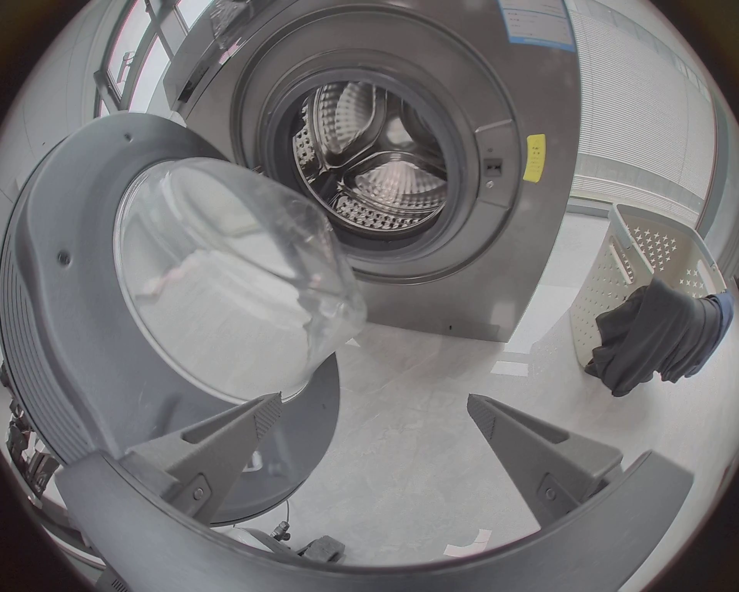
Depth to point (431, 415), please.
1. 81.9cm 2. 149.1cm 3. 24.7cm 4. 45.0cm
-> 4.
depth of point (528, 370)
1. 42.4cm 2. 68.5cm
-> 1.
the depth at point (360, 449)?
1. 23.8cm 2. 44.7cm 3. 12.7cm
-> 2.
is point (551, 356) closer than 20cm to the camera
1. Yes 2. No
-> 2.
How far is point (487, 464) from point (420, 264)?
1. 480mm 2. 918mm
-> 1.
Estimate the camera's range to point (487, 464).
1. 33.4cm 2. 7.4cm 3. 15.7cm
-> 1.
